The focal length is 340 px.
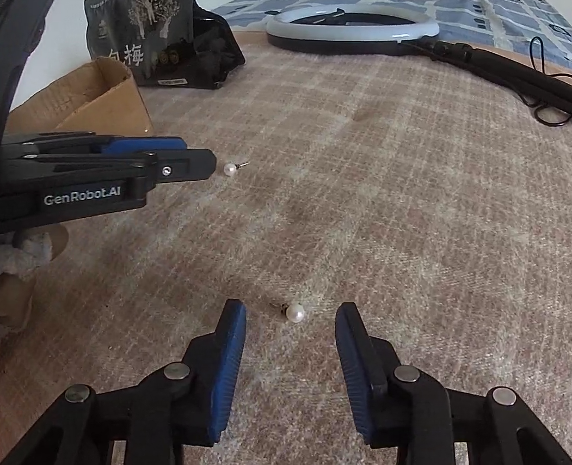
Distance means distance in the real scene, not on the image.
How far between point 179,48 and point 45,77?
41.1 cm

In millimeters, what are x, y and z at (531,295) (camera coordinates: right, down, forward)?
(126, 34, 136)

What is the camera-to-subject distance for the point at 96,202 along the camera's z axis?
117mm

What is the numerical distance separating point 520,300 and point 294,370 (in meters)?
0.117

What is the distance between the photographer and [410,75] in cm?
30.0

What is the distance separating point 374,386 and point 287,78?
0.317 meters

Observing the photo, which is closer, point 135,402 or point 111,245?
point 135,402

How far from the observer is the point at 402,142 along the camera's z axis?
0.750 ft

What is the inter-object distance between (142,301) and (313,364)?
9.9 centimetres

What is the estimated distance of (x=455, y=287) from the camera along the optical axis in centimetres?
15.0

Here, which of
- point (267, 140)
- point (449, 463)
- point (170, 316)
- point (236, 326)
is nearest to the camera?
point (449, 463)

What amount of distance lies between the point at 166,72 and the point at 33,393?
0.348 meters

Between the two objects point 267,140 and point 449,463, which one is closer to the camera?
point 449,463

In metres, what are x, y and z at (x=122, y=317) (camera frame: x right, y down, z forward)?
(-0.091, 0.048, 0.167)

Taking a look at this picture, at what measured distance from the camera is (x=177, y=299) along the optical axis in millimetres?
170

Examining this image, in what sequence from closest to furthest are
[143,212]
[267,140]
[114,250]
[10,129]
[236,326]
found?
[236,326] → [114,250] → [143,212] → [267,140] → [10,129]

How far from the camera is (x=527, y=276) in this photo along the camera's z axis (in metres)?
0.143

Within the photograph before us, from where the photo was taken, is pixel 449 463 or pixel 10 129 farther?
pixel 10 129

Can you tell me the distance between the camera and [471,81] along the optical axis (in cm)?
28.2

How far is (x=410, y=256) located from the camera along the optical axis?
0.545ft

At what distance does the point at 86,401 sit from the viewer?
0.207 feet

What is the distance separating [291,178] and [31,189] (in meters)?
0.158

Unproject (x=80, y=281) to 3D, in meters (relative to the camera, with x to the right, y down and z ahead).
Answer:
(-0.133, 0.033, 0.187)
